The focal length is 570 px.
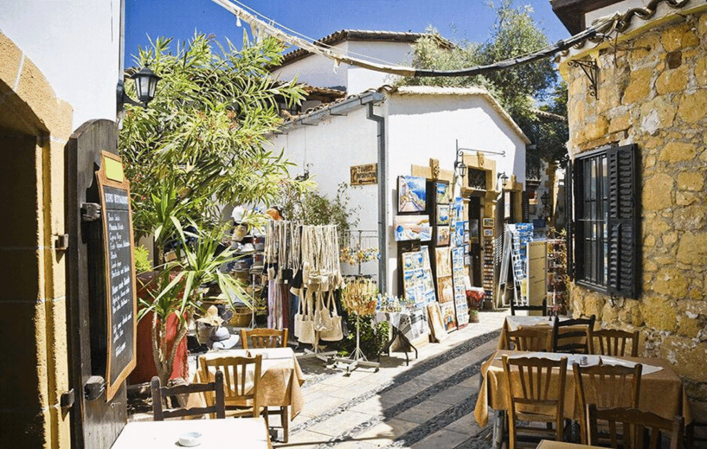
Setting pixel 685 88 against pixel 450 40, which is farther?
pixel 450 40

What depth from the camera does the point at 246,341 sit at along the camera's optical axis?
5.42 metres

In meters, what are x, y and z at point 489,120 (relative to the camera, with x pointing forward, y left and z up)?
(11.41, -2.74, 2.09)

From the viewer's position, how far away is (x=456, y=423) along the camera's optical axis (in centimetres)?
568

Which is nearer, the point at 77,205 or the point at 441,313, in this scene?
the point at 77,205

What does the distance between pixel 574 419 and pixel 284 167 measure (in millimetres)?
3394

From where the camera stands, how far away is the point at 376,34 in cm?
1509

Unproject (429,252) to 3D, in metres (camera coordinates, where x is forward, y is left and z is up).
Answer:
(9.82, -1.32, -0.48)

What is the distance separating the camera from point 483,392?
178 inches

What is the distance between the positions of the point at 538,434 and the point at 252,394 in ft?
8.65

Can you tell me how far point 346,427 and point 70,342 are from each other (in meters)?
3.53

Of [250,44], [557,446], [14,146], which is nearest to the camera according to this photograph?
[14,146]

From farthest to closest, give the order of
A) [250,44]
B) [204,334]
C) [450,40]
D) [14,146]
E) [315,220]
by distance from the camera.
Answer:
[450,40] → [315,220] → [204,334] → [250,44] → [14,146]

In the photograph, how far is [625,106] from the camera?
5410mm

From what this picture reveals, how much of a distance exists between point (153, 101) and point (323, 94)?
7.94 m

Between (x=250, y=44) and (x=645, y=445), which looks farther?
(x=250, y=44)

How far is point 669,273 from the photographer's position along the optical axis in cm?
491

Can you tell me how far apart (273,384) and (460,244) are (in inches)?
248

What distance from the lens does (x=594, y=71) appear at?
590 centimetres

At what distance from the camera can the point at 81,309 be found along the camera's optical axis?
8.68 feet

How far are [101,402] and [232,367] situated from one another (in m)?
2.27

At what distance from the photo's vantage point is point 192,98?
17.9 ft

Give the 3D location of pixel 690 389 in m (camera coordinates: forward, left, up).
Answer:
(4.75, -2.83, -1.38)
